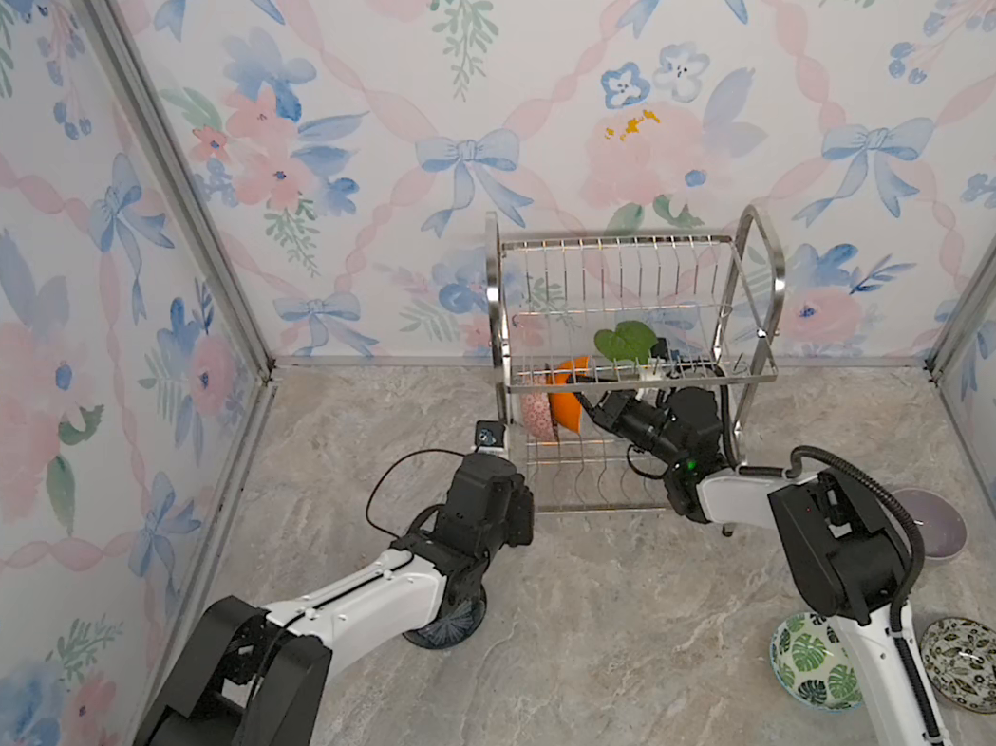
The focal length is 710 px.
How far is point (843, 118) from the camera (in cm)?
94.5
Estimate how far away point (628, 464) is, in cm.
95.5
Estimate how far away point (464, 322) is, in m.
1.201
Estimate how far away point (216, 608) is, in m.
0.481
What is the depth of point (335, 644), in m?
0.493
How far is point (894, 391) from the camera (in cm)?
120.0
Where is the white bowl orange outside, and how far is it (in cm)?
(566, 407), 99.6 cm
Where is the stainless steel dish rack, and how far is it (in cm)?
(573, 322), 120.8 cm
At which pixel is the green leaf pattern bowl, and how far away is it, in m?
(807, 656), 0.896 m
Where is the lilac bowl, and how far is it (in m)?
(944, 532), 0.969 m
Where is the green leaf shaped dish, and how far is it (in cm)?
(632, 339), 87.5 cm
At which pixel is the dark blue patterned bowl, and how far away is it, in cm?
(458, 620), 91.1 cm
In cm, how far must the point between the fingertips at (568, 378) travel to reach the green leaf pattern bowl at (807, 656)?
48.0
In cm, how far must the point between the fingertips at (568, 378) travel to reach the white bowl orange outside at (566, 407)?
4.1
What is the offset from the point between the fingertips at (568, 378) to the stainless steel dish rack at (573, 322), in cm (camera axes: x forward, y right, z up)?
21.1, 1.0, 11.2
